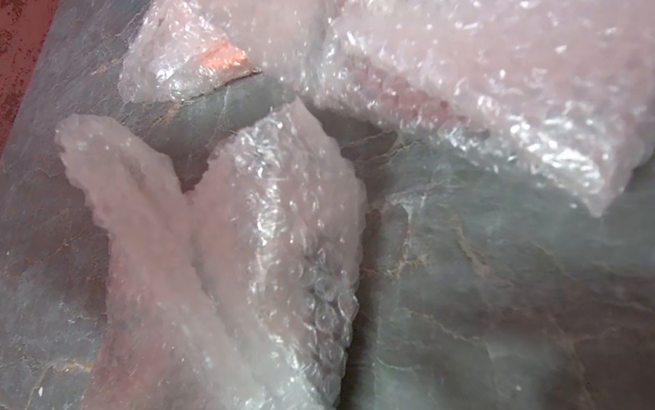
The spot at (46, 290) or the spot at (7, 122): which one is farther away from the camera? Tell me briefly.
It would be the spot at (7, 122).
The spot at (618, 270) or the spot at (451, 18): which one is farther away from the camera? Tell me briefly.
It would be the spot at (451, 18).
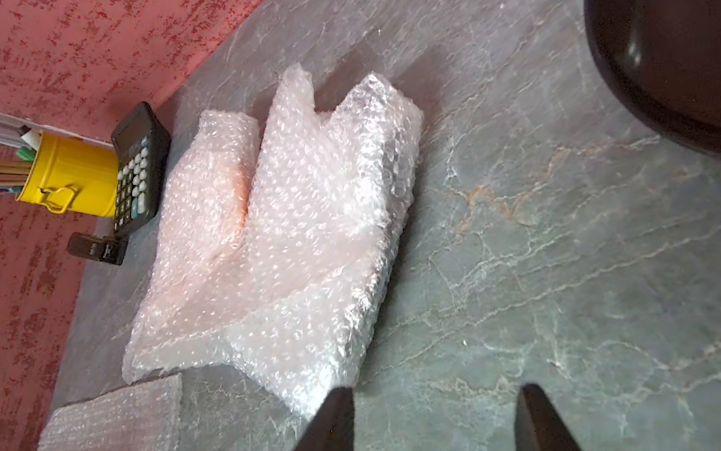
The spot at (207, 141) or the spot at (76, 141): which one is farther away from the camera? Tell me briefly.
It would be the spot at (76, 141).
The spot at (301, 137) or the spot at (487, 129): which one is farther away from the camera? Tell me briefly.
It would be the spot at (301, 137).
